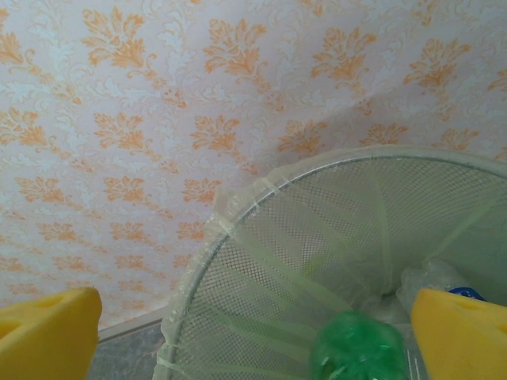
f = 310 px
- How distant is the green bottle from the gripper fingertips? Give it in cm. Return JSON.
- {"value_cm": 14.0}
